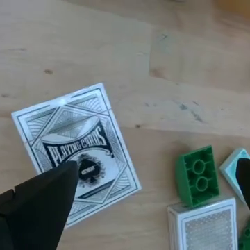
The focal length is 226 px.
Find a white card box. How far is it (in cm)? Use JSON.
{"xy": [76, 151], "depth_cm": 16.2}
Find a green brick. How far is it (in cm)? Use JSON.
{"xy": [197, 175], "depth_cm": 19.9}
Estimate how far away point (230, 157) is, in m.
0.227
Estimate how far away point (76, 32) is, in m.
0.177
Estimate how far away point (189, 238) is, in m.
0.200
